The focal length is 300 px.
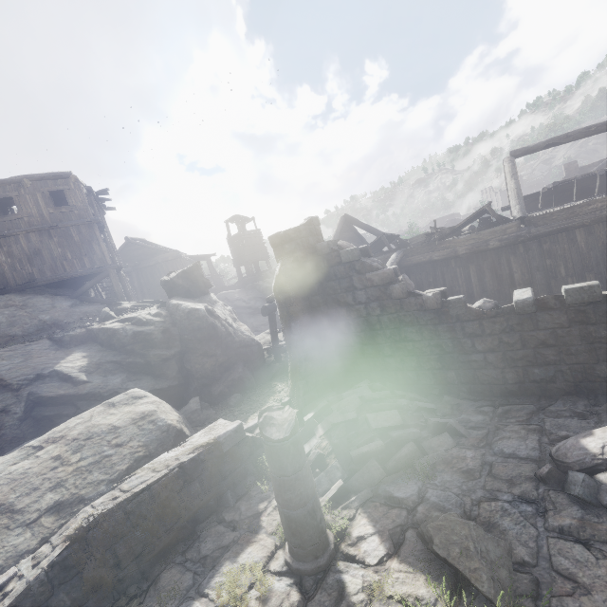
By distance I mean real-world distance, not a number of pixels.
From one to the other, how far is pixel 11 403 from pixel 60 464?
15.3 feet

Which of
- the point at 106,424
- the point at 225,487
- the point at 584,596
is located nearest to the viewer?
the point at 584,596

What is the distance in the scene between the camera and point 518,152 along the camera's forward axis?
47.3 feet

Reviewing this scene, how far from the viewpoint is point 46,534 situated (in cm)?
564

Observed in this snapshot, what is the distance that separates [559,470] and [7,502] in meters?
10.1

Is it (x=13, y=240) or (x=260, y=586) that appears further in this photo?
(x=13, y=240)

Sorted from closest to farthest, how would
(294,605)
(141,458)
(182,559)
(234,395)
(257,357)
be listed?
(294,605), (182,559), (141,458), (234,395), (257,357)

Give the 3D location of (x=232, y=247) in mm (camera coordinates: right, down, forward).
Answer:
(-9640, -7699, 41406)

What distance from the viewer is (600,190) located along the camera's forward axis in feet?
51.2

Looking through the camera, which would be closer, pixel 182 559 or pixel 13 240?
pixel 182 559

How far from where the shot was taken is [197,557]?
5.05 m

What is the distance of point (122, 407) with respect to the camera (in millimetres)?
8727

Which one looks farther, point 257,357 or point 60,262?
point 60,262

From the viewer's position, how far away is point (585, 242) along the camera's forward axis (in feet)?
34.0

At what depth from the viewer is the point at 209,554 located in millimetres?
5051

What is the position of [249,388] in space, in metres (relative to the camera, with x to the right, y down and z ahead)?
(-2.57, 4.07, 14.54)

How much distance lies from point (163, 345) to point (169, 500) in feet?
27.8

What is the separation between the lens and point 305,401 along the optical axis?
337 inches

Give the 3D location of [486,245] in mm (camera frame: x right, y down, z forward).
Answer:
(7181, -2294, 11938)

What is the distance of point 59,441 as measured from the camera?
748cm

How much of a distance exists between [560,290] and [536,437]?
7872 millimetres

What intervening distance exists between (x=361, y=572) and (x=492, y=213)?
13156mm

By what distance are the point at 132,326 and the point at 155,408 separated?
575cm
